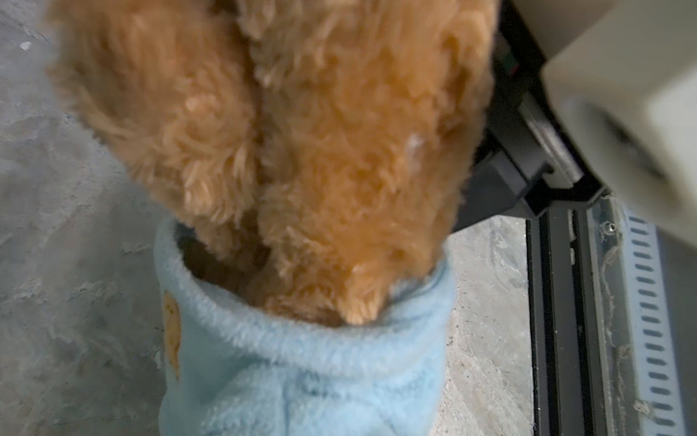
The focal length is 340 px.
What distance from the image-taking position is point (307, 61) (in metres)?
0.065

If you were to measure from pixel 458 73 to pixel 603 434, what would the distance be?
1.095ft

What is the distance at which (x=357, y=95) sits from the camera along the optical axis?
0.067 m

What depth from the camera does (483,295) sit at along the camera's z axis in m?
0.303

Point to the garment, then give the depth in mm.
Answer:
[294,398], 72 mm

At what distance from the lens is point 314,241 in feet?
0.250

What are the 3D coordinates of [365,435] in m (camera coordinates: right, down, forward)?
(0.004, 0.046, 0.075)

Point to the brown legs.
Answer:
(320,131)

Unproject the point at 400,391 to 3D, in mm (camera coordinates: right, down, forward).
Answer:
(12, 40, 84)

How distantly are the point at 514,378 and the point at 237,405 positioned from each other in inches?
10.84

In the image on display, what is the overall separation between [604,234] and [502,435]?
0.200m

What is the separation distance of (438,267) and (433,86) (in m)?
0.041

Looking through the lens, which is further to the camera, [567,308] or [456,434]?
[567,308]

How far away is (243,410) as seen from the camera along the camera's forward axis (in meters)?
0.070

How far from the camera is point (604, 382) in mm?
299

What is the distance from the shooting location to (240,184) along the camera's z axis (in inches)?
3.14

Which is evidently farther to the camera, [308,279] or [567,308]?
[567,308]

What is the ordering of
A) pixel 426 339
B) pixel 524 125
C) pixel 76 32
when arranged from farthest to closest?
pixel 524 125, pixel 426 339, pixel 76 32

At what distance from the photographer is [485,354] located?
28.4cm
